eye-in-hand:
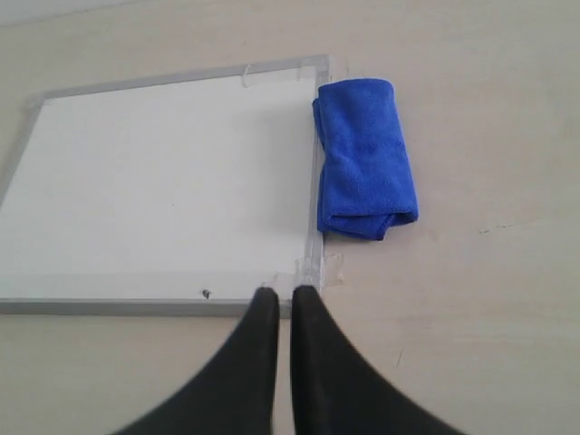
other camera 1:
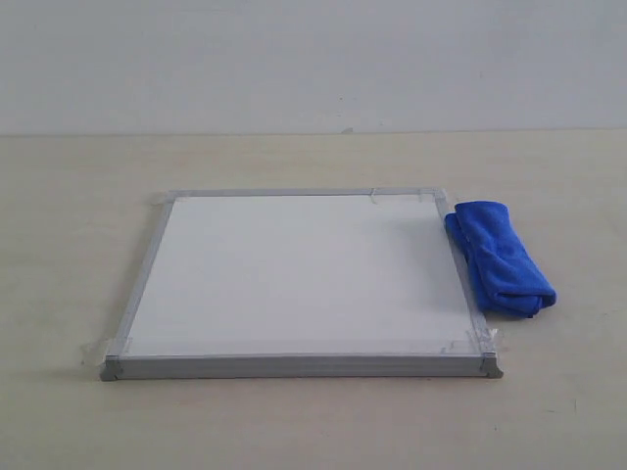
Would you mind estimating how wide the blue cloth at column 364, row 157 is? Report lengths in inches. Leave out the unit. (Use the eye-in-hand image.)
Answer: 3.1
